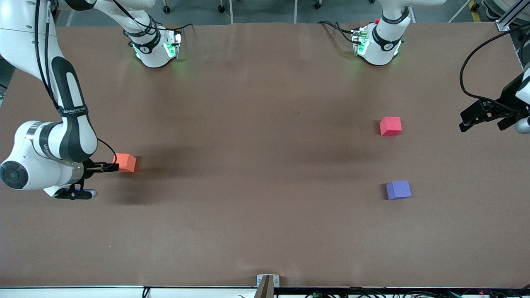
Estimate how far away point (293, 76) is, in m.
1.25
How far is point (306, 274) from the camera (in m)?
0.97
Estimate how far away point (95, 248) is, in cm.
101.0
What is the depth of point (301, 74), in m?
1.26
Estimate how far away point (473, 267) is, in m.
0.96
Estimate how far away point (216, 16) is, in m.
2.44
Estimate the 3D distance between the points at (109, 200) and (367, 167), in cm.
104.0
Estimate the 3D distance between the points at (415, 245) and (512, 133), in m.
0.67
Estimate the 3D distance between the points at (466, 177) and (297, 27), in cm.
99.5
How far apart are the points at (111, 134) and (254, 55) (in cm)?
73.0
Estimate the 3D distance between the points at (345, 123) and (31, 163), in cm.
105.2
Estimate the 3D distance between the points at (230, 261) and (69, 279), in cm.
57.9
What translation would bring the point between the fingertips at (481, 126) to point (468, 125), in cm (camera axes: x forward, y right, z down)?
-2.4, -5.0, -0.1
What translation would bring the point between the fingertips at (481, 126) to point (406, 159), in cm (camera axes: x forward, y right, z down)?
46.2, 6.0, 9.4
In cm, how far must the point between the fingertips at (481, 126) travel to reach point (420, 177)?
48.0
